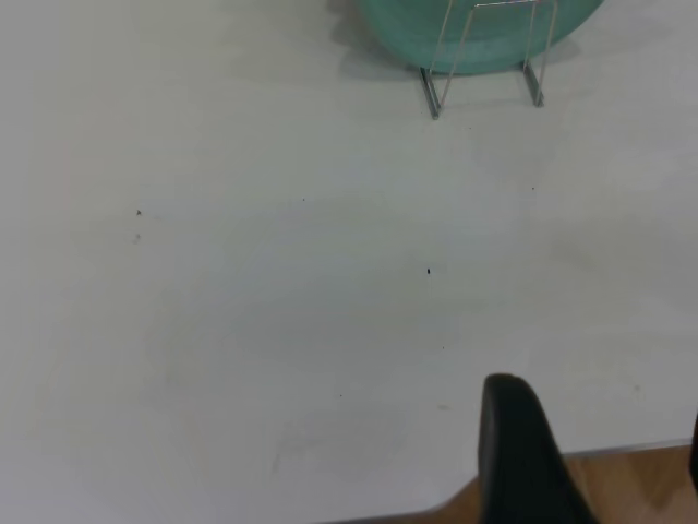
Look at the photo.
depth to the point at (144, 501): 384 mm
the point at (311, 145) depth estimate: 498 mm
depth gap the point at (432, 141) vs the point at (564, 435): 98 mm
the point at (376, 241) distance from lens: 460 mm
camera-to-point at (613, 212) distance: 465 mm
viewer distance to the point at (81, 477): 392 mm
